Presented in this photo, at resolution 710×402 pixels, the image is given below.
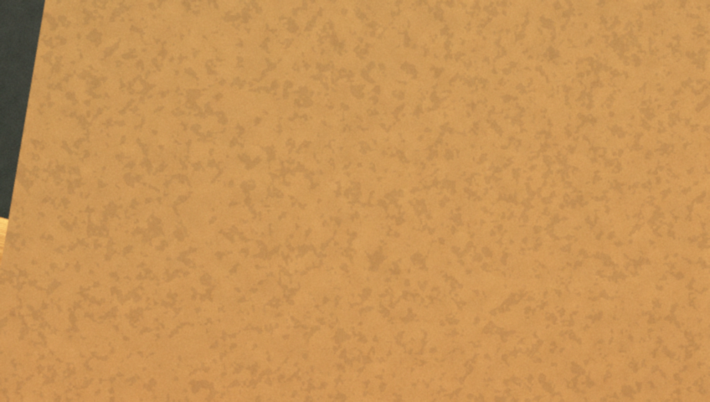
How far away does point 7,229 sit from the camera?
0.28 metres

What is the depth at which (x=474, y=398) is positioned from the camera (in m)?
0.30

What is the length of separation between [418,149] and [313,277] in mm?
39

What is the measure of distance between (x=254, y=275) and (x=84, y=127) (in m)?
0.05

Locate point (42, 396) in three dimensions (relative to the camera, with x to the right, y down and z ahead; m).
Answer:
(-0.073, 0.045, 0.290)

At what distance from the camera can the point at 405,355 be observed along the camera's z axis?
0.30 meters

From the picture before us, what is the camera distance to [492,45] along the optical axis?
292 mm

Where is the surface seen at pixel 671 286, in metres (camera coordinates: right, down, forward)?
(0.078, 0.021, 0.307)

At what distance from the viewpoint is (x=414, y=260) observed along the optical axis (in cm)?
29.7

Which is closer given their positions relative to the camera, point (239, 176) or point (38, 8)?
point (239, 176)

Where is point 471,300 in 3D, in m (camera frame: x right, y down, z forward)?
(0.028, 0.024, 0.301)

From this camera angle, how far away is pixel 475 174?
296 mm

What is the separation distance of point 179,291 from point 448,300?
0.210ft

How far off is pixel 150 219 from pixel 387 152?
5.7cm

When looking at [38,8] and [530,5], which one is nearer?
[530,5]

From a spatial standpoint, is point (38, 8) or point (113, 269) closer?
point (113, 269)

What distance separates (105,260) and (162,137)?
0.103 feet

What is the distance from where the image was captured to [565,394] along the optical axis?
12.10 inches

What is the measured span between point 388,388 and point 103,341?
6.9cm

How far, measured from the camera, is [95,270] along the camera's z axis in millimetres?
288

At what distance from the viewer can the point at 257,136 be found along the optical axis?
0.945 ft
